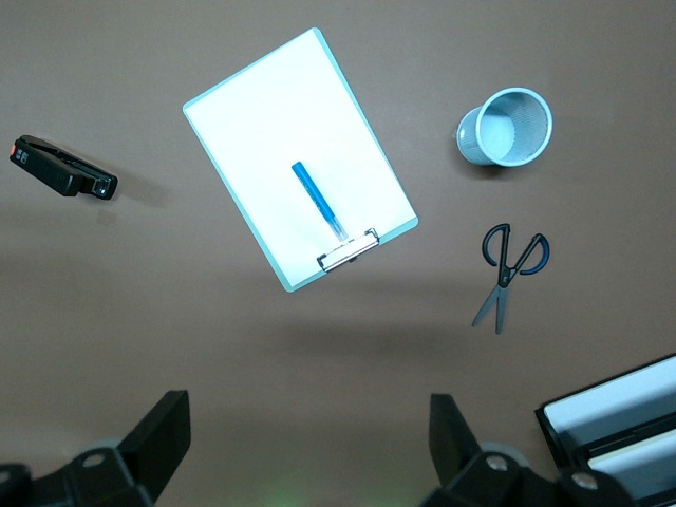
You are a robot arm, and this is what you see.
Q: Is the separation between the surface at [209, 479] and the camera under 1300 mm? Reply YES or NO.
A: YES
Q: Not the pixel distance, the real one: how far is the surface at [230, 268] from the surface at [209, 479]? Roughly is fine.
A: 355 mm
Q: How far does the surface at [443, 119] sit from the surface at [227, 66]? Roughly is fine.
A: 311 mm
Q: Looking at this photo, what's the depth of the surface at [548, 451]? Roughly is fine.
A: 638 mm
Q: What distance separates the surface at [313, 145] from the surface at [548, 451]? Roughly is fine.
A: 595 mm
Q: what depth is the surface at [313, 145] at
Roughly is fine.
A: 580 mm
